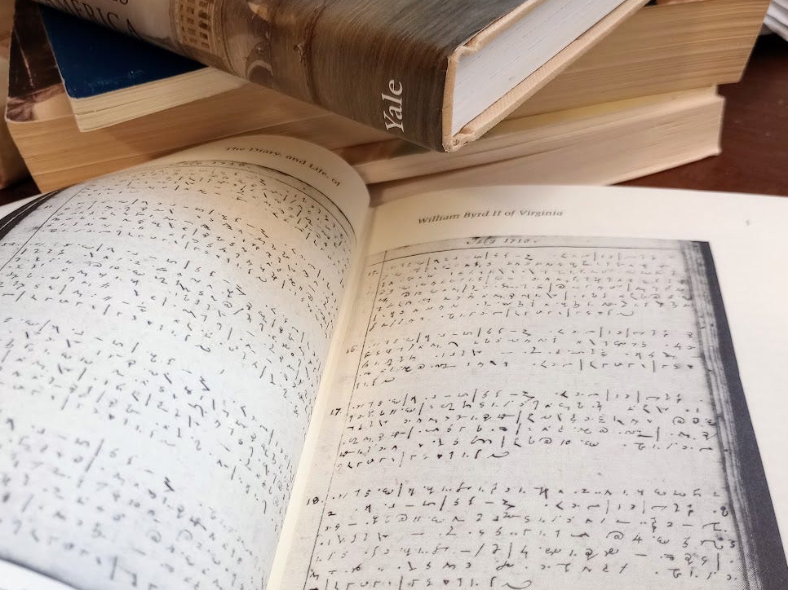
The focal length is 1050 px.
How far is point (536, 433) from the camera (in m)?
0.41
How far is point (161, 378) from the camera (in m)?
0.38
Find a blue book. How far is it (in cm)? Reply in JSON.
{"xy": [124, 73], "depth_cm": 46.9}
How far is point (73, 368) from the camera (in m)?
0.37
